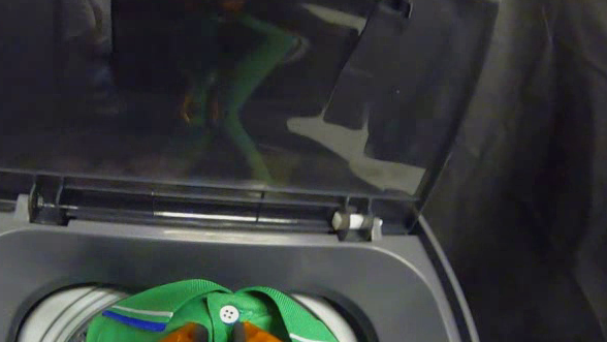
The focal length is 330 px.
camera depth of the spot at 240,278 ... 0.22 m.
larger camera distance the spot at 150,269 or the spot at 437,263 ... The spot at 437,263.
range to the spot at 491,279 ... 0.69 m.
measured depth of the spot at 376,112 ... 0.26 m.
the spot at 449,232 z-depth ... 0.80 m.
